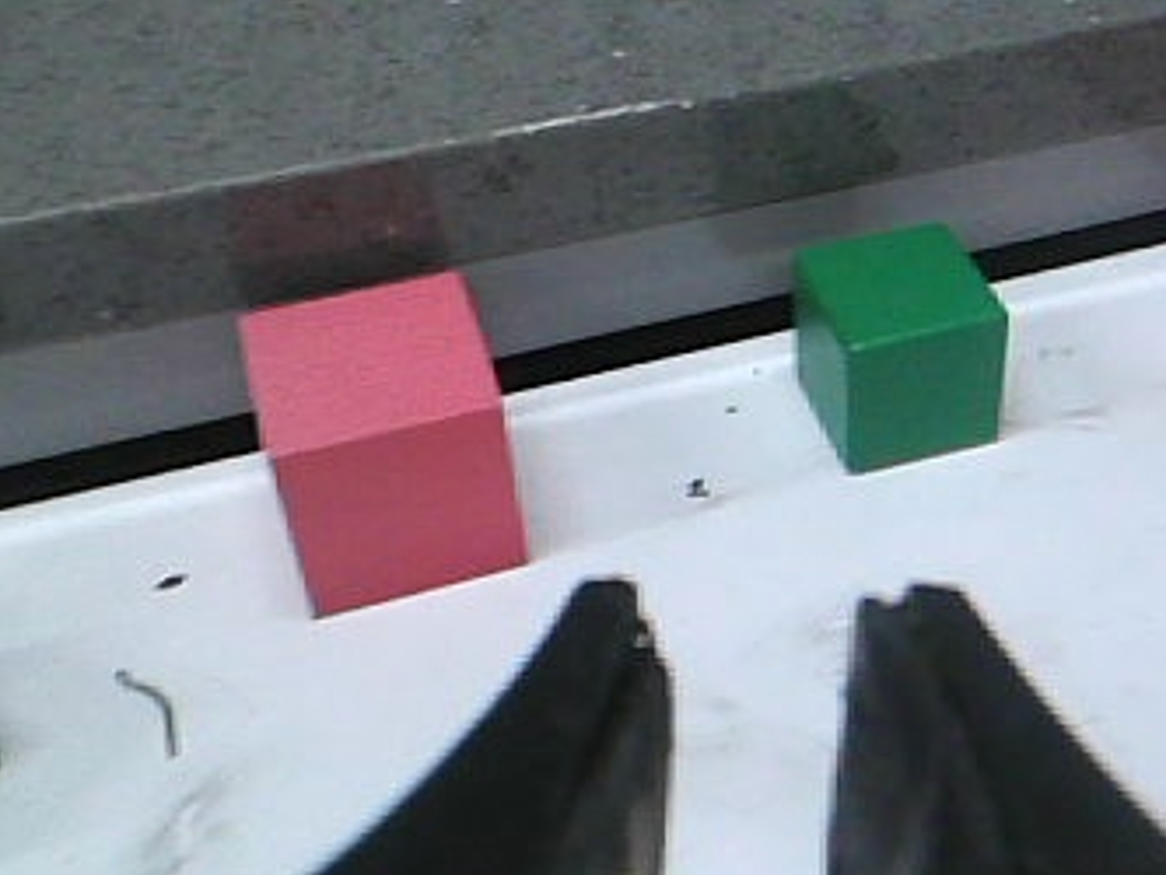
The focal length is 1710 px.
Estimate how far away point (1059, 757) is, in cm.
9.4
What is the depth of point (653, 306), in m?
0.535
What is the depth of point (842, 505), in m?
0.492
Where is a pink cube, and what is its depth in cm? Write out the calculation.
Pixel: (372, 379)
Endpoints: (350, 295), (424, 590)
Span in pixels = √((424 − 350)² + (590 − 295)²) = 304 px
Real span ≈ 8.2 cm
Depth = focal length × real span ÷ span in pixels = 1710 × 8.2 ÷ 304 = 46.1 cm
